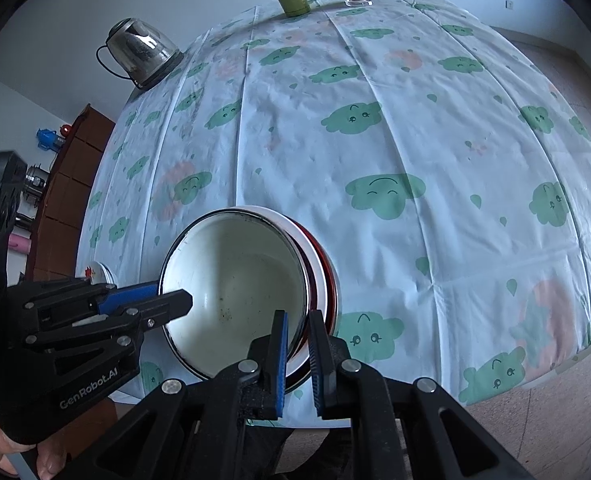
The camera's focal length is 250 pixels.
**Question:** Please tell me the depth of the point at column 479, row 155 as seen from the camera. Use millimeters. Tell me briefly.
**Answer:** Estimated at 176 millimetres.

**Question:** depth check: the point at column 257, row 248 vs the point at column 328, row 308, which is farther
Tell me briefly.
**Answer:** It's the point at column 257, row 248.

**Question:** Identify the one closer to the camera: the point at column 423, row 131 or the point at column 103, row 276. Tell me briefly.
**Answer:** The point at column 423, row 131 is closer to the camera.

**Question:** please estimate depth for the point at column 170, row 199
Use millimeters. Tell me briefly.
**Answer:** The depth is 302 millimetres.

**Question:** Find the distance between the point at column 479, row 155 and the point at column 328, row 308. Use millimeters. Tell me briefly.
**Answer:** Approximately 202 millimetres.

